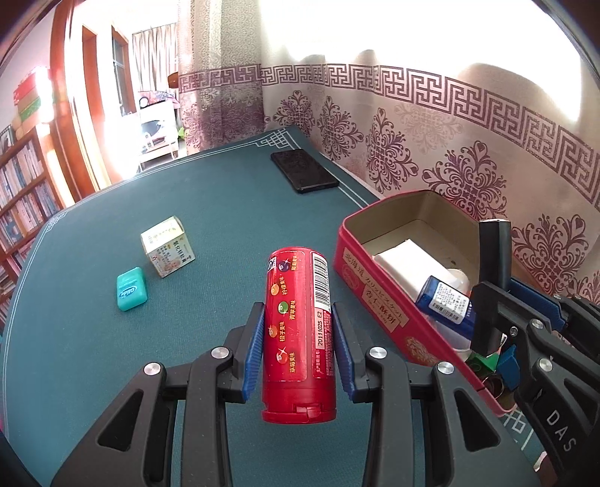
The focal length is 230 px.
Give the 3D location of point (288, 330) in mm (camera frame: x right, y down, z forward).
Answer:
(-3, 35, 96)

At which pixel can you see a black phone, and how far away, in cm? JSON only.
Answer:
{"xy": [304, 175], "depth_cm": 39.2}

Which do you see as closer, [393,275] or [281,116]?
[393,275]

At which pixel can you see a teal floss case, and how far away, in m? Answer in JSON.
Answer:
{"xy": [130, 289], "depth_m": 0.210}

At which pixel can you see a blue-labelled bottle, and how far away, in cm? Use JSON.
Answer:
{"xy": [446, 302], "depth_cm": 13.8}

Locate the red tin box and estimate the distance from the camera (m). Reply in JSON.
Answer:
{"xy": [379, 300], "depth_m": 0.194}

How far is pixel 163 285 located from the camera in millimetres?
238

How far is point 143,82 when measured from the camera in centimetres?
279.3

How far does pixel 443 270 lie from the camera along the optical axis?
0.606 feet

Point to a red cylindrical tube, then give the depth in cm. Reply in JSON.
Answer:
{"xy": [299, 332], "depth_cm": 9.5}

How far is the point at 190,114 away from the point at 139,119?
4.166 meters

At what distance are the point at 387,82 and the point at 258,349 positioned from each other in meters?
0.339

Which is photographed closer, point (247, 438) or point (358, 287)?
point (247, 438)

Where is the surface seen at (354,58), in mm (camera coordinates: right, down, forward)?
(99, -328, 283)

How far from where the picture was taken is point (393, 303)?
176 mm

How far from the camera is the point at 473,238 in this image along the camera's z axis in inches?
9.54

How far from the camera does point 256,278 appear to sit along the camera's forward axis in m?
0.248

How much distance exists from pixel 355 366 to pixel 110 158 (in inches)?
94.56

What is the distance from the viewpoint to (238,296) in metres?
0.232

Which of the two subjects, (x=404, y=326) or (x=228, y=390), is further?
(x=404, y=326)

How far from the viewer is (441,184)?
0.265 metres

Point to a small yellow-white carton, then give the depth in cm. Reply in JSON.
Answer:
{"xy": [168, 246], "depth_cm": 22.9}

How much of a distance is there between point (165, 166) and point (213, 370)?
55.4 centimetres
